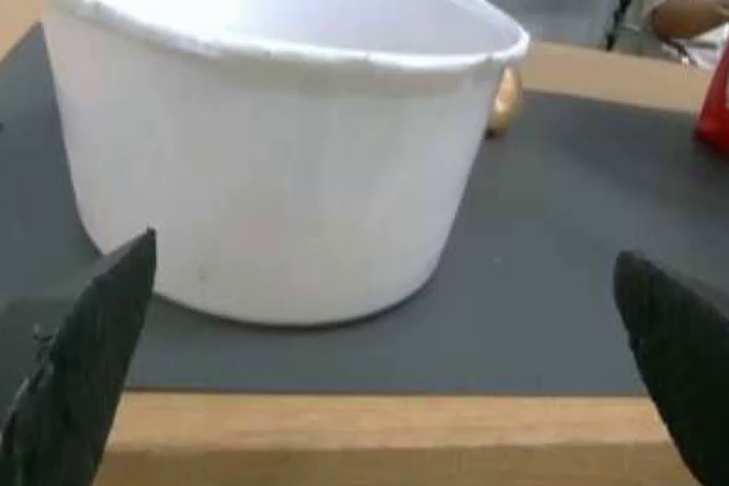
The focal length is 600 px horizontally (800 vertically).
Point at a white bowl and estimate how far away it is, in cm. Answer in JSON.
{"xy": [274, 103], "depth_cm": 20.5}
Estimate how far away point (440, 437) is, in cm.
24.2
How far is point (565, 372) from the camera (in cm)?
27.8
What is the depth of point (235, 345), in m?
0.251
